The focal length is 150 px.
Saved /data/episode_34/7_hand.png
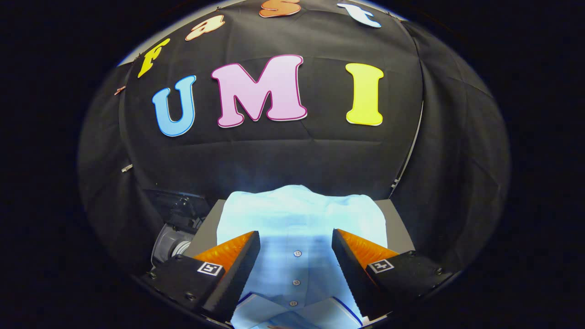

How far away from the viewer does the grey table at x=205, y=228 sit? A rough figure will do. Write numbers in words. twenty-two centimetres
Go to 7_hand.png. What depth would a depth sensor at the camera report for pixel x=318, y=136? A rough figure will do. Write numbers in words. fifty-five centimetres
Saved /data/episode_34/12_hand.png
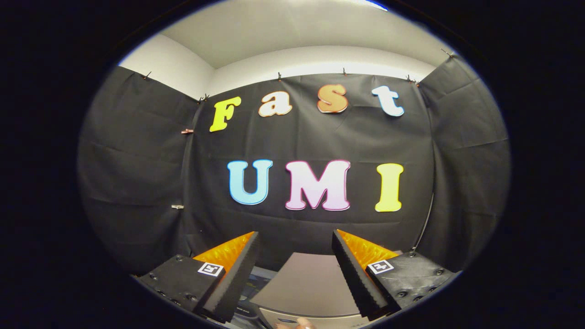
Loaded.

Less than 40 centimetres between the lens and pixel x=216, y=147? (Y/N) N
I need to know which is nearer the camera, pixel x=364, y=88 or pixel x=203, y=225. pixel x=364, y=88
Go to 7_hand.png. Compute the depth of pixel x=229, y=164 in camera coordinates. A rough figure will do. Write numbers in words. sixty-two centimetres
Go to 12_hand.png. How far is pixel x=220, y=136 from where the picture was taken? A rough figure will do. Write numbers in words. one hundred three centimetres
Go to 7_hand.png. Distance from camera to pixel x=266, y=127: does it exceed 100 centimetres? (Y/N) N
